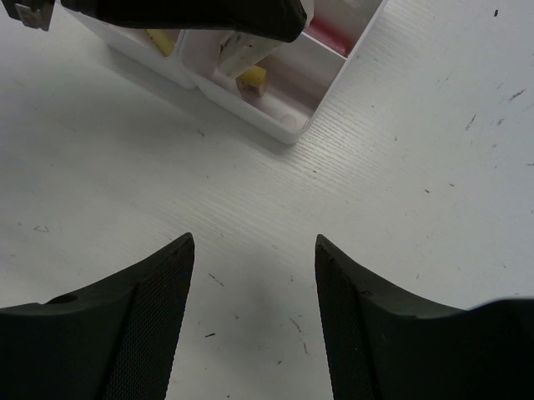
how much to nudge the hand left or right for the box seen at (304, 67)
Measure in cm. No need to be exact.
Just about 3 cm right.

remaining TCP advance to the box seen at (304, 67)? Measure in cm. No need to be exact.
About 13 cm.

